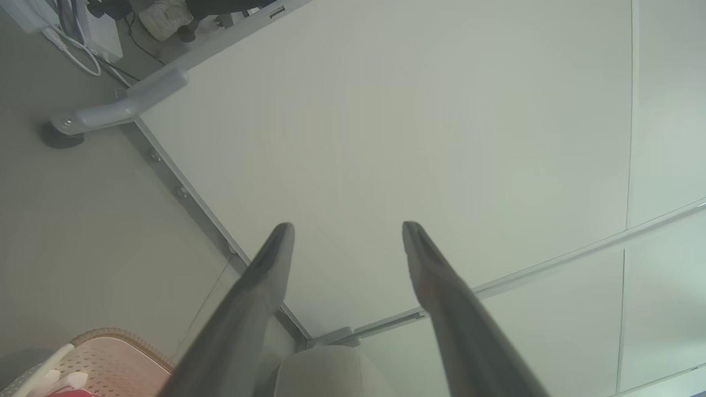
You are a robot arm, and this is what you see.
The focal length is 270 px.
Between the point at (144, 354) and the point at (305, 331), the one that comes first in depth is the point at (144, 354).
The distance from the camera to the point at (499, 113) is 66.8 centimetres.
As the crow flies, the point at (144, 354) to the point at (499, 113) is 86.1 centimetres.
The scene depth at the point at (573, 125) is 68.2 centimetres.
Ranking the point at (451, 34) and the point at (111, 370) by depth, the farther comes out as the point at (451, 34).
